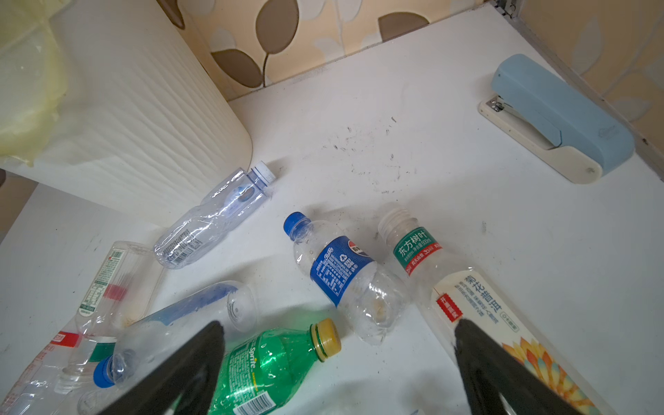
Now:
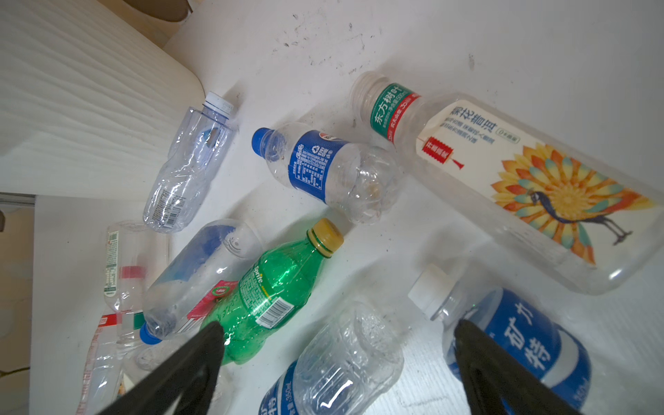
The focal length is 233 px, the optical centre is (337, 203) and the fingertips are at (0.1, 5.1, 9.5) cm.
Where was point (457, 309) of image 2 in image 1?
out of view
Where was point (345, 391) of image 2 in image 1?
out of view
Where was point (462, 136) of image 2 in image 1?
[471, 305]
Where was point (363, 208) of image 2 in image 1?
[371, 329]
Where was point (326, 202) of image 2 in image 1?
[336, 306]
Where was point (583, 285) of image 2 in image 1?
out of view
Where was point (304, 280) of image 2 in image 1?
[289, 374]
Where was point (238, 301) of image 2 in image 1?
[223, 379]
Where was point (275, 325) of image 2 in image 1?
out of view
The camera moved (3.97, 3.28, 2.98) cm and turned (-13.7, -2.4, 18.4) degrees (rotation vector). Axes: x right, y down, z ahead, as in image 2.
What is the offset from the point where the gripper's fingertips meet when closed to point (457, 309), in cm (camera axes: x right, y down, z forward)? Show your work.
Match in image 1: out of view, so can't triangulate
Depth by eye ~ 15.5 cm
Right of the camera ~ 8.0 cm
Down from the camera ~ 6.6 cm
Offset = (right, down, depth) - fingertips = (8.0, 6.6, 15.5) - (0.1, 5.1, 9.5) = (7.9, 1.5, 6.0) cm
Is that point where the fingertips would close? no
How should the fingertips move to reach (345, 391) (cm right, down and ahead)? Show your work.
Match in image 1: out of view, so can't triangulate
Depth by eye ~ 17.1 cm
Right of the camera ~ 0.6 cm
Down from the camera ~ 12.9 cm
Offset = (right, down, depth) - fingertips = (0.6, 12.9, 17.1) - (0.1, 5.1, 9.5) = (0.5, 7.8, 7.6) cm
Is that point where the fingertips would close? no
